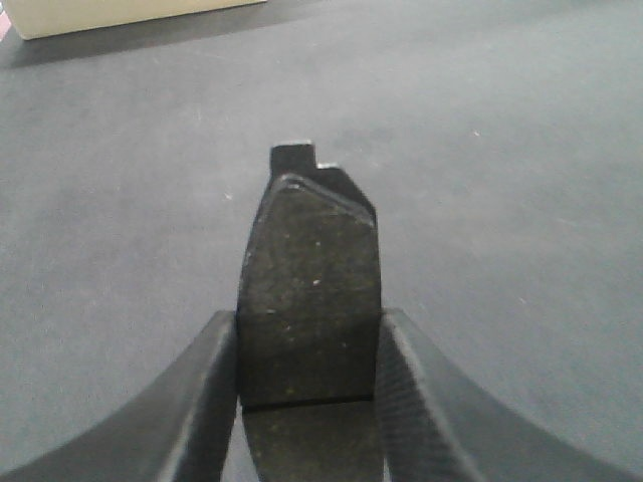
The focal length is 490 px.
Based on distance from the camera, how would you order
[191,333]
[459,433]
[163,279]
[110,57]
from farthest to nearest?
1. [110,57]
2. [163,279]
3. [191,333]
4. [459,433]

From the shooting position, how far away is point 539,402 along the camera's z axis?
0.313 m

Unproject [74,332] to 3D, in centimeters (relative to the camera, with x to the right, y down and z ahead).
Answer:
(-18.3, 8.8, 38.8)

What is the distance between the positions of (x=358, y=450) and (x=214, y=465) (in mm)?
56

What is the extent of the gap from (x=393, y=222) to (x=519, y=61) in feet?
1.104

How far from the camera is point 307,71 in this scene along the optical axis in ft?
2.208

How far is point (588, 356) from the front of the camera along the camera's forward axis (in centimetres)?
33.1

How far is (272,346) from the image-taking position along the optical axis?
0.125m

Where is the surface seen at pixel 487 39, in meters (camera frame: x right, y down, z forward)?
(0.244, -0.248, 0.685)

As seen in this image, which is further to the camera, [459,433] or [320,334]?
[320,334]

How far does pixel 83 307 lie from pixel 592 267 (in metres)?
0.402

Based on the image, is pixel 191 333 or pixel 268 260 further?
pixel 191 333

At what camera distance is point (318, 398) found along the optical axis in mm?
131

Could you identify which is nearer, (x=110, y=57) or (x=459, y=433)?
(x=459, y=433)

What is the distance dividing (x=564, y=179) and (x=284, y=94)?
0.341 meters

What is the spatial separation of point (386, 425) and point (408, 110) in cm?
50.8

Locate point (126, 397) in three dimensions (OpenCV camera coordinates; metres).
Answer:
(-0.127, 0.122, 0.344)

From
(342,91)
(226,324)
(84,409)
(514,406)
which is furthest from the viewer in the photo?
(342,91)

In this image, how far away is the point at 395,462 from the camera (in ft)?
0.310

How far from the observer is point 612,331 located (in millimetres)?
342

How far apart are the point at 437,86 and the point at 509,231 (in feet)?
0.839

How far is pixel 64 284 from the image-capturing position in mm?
426

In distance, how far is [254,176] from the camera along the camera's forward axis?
0.512 metres
